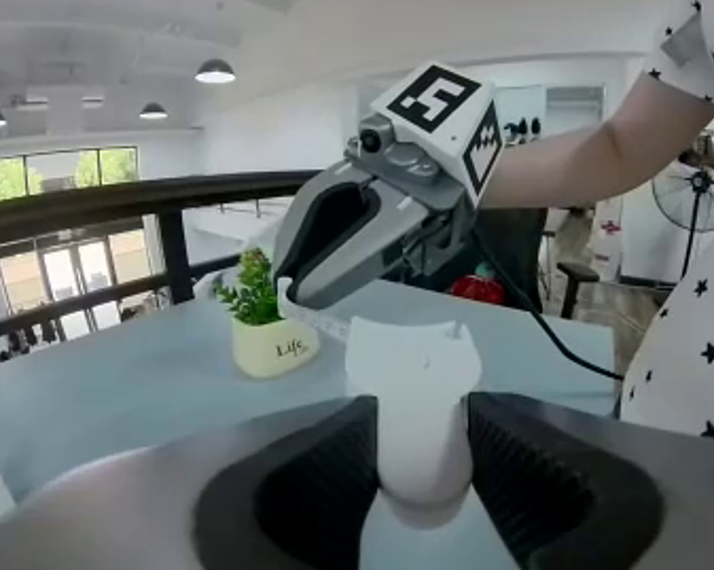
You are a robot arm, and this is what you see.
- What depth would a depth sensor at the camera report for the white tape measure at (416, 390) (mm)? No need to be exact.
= 110
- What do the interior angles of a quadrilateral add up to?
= They add up to 360 degrees.
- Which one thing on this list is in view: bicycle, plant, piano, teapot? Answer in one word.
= Plant
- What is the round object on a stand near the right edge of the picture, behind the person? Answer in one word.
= Fan
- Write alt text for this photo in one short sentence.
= Two grippers work with a white object above a pale blue table in a bright indoor space.
